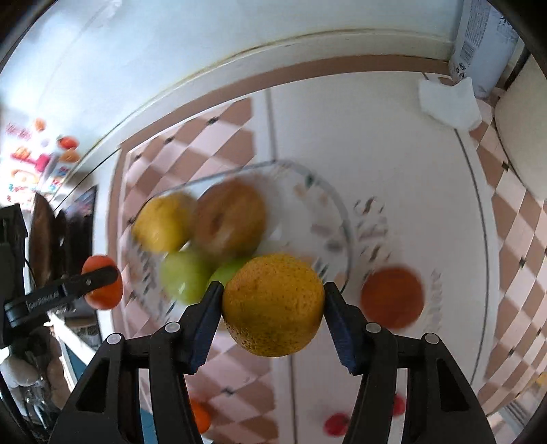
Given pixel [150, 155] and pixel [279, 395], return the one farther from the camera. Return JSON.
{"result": "pixel [150, 155]"}
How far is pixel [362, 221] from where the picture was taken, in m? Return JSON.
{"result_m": 0.183}
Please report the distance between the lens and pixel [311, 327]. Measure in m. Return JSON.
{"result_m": 0.095}
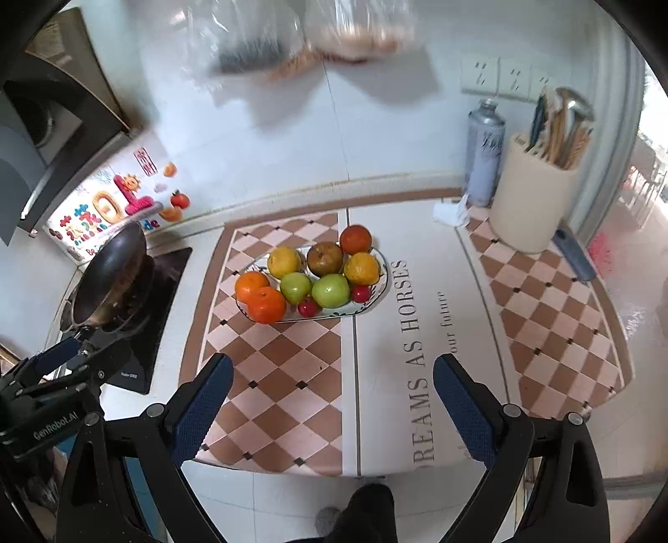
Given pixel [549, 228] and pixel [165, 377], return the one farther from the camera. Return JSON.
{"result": "pixel [165, 377]"}
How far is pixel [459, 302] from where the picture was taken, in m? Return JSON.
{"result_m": 0.399}
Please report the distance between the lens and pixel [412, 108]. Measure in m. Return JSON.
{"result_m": 0.418}
